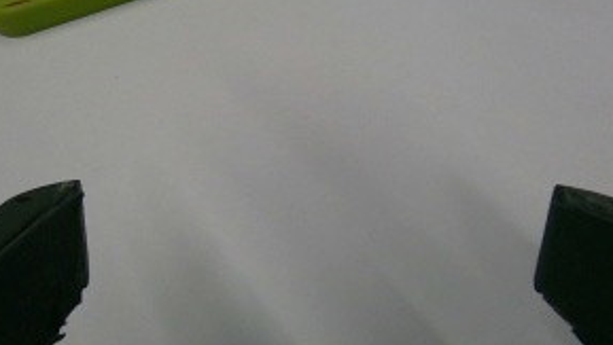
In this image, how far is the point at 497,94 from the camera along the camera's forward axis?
0.577ft

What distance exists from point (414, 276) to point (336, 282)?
0.074ft

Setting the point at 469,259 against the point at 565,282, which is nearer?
the point at 565,282

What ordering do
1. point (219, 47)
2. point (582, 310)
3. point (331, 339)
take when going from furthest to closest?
point (219, 47)
point (331, 339)
point (582, 310)

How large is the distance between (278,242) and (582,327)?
0.082 metres

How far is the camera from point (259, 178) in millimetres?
156

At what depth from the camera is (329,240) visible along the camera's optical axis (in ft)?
0.471

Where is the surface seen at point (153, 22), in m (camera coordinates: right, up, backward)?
(-0.070, 0.069, -0.204)

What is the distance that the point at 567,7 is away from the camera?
7.96 inches

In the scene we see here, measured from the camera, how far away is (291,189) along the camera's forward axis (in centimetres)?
15.4

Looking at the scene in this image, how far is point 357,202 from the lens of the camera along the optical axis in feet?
0.496

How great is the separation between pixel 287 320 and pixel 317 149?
0.060 meters

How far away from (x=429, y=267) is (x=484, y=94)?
2.92 inches

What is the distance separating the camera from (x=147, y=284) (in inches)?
5.35

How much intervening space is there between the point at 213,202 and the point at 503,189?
9.4 centimetres

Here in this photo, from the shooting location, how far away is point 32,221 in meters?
0.068

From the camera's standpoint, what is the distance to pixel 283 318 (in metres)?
0.130

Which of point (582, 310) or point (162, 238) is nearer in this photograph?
point (582, 310)

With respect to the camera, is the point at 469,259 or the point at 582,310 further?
the point at 469,259

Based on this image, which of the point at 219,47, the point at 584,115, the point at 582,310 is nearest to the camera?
the point at 582,310

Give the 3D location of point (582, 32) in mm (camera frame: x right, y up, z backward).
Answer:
(110, 56, -194)

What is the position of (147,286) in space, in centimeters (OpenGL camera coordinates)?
(-4.8, -3.4, -13.6)

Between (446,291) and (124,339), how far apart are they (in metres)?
0.092
